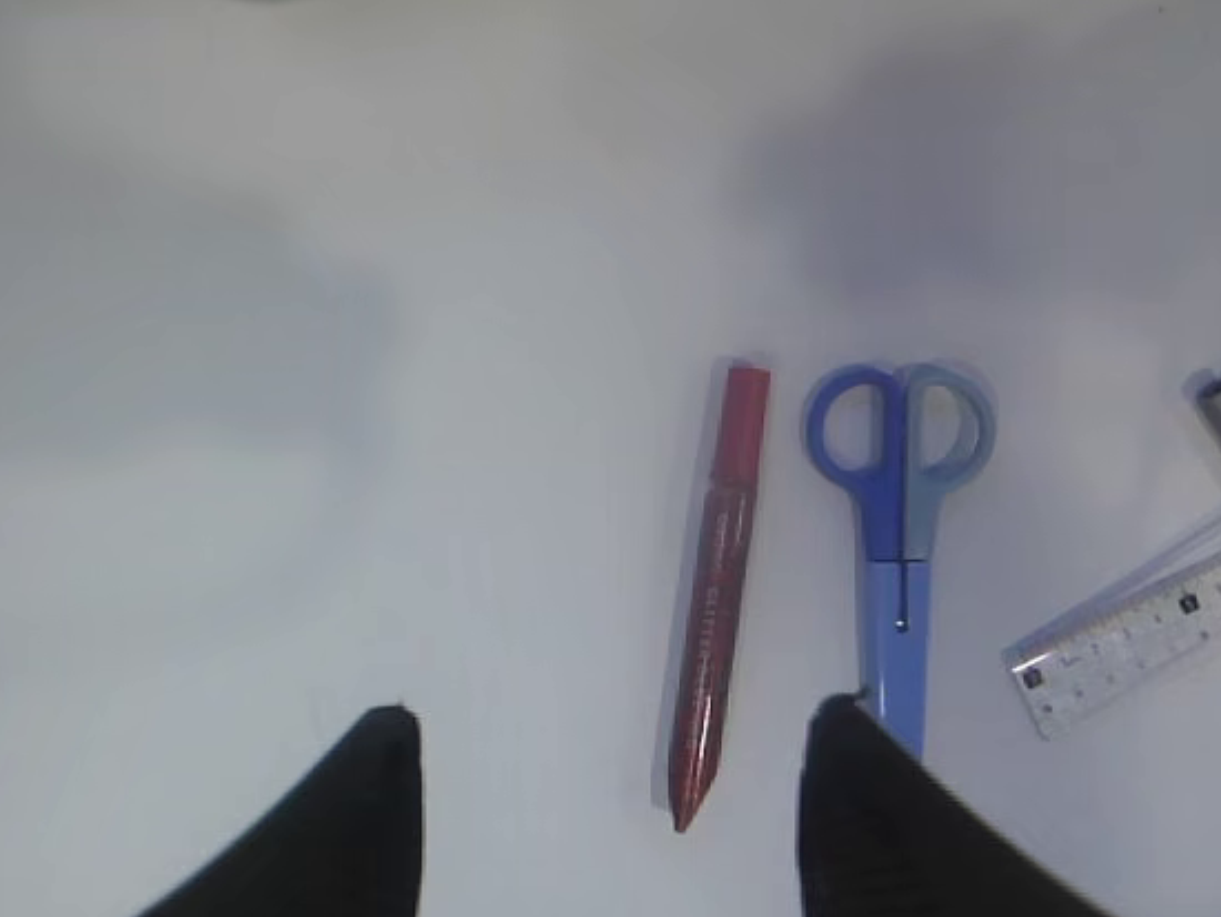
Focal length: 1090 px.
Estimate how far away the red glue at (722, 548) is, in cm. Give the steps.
True size: about 12.9 cm
Opposite edges: (684, 829), (748, 368)
Size in pixels = sqrt((748 - 684)^2 + (829 - 368)^2) = 465 px
Distance from the camera = focal length * true size / size in pixels = 1090 * 12.9 / 465 = 30.2 cm
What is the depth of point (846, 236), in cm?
31.4
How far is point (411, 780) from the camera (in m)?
0.113
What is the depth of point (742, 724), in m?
0.316
